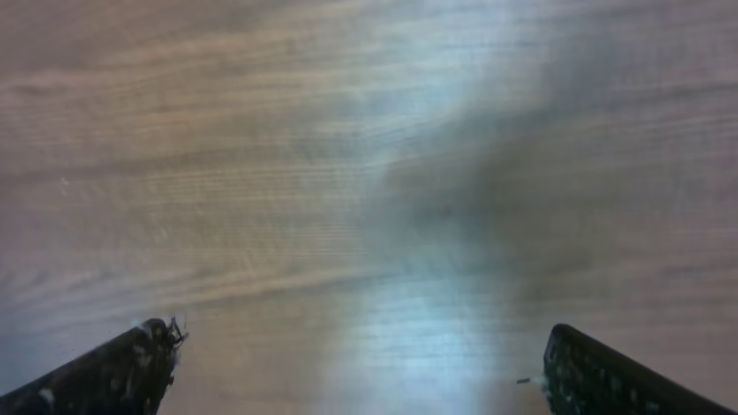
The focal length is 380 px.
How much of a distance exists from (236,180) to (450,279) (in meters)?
0.159

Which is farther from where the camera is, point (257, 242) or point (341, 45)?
point (257, 242)

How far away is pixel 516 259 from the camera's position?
0.224 m

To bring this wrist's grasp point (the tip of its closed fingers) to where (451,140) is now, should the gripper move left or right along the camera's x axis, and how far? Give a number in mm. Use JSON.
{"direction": "right", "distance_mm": 49}

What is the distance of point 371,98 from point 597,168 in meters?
0.130

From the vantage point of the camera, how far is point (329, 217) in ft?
0.817

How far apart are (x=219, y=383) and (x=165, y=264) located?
114mm

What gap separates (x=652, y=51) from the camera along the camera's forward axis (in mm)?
179

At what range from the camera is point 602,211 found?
8.03 inches

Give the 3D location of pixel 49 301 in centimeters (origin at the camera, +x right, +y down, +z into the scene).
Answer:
(-30.0, 9.1, 35.1)

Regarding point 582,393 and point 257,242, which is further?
point 257,242

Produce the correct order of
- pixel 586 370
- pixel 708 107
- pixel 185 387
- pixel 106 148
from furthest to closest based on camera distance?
pixel 185 387, pixel 106 148, pixel 708 107, pixel 586 370

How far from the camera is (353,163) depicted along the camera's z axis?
0.234 m

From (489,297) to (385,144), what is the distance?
11.6 cm

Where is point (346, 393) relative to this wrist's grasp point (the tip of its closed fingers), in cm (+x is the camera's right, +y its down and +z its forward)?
(-1.5, 11.0, 19.2)

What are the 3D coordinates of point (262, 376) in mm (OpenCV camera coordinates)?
(-85, 140, 306)

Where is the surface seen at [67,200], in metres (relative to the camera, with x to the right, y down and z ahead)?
(-0.249, -0.005, 0.309)

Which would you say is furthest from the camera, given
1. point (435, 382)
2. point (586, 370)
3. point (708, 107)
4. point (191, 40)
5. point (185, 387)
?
point (185, 387)

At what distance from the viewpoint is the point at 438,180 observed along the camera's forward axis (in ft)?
0.733

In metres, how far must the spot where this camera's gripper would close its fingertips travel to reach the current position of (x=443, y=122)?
0.151

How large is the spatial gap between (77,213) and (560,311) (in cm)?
37.4

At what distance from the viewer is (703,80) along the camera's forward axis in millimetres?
177

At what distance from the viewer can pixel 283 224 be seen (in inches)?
10.23

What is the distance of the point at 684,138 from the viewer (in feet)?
0.607

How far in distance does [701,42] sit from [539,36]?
7.1 centimetres

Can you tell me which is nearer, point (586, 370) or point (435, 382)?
point (586, 370)

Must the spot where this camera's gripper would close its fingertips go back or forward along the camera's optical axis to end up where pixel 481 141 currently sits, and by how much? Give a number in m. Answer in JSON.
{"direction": "forward", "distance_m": 0.116}
